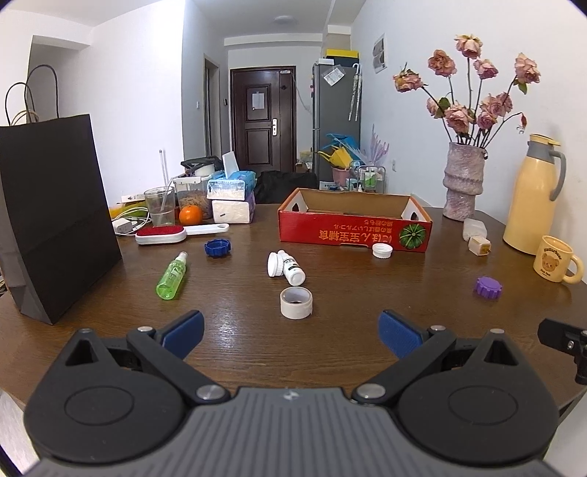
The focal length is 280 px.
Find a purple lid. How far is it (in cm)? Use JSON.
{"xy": [487, 288], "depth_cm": 38.6}
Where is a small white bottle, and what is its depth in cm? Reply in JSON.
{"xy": [292, 271], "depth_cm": 44.1}
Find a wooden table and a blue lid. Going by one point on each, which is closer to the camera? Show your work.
Wooden table: at (367, 312), depth ≈ 38.2 cm
Blue lid: at (217, 248), depth ≈ 53.2 cm
Comparison: 38.2 < 53.2
Answer: wooden table
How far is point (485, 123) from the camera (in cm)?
55.1
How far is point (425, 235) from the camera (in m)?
0.536
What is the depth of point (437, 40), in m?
1.060
